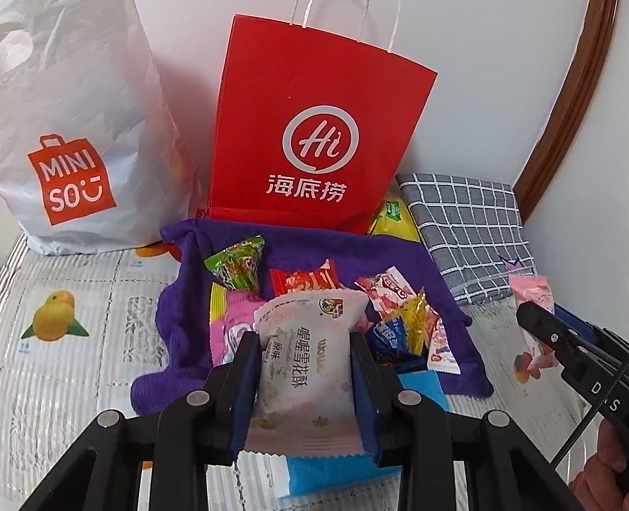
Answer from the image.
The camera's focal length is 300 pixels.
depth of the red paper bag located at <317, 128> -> Estimated at 30.1 centimeters.
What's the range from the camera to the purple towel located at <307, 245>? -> 39.5 centimeters.
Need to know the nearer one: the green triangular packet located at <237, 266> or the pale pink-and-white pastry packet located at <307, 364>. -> The pale pink-and-white pastry packet, by the look of it.
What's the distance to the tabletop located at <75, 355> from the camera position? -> Close to 21.3 centimeters.
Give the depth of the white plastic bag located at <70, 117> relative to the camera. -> Depth: 17.7 centimeters.
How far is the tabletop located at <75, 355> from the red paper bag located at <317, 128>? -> Somewhere around 33.8 centimeters.
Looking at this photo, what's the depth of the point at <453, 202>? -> The camera is 49.8 centimeters from the point at <453, 202>.
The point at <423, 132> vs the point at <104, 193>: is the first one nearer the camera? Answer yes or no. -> No
